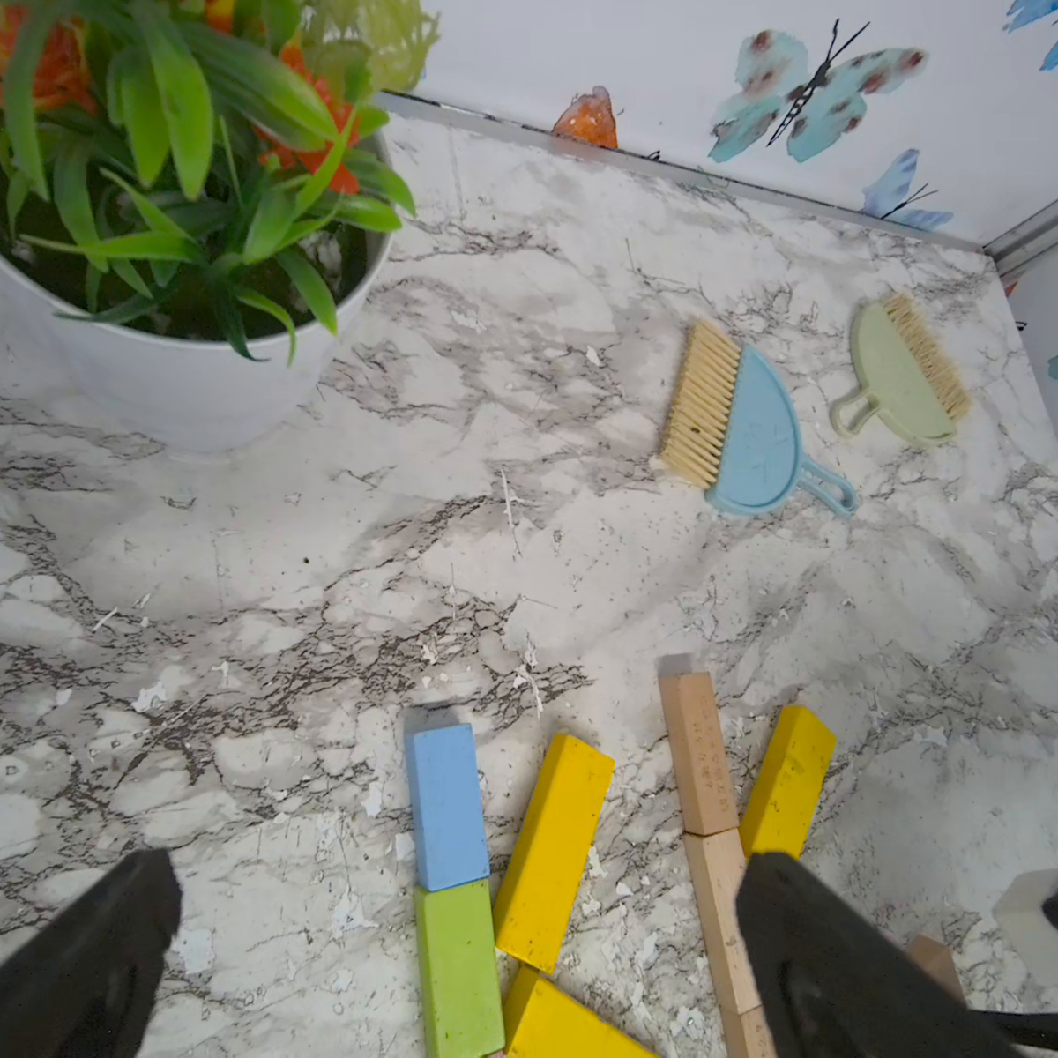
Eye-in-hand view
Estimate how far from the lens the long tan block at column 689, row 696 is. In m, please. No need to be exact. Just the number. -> 0.32
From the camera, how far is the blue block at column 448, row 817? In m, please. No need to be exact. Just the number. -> 0.26
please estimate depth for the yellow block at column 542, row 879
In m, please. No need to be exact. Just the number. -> 0.26
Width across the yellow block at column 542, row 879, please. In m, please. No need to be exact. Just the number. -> 0.03
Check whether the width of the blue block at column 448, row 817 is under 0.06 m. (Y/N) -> Y
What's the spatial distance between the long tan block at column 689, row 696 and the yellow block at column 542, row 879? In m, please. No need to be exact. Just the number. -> 0.12
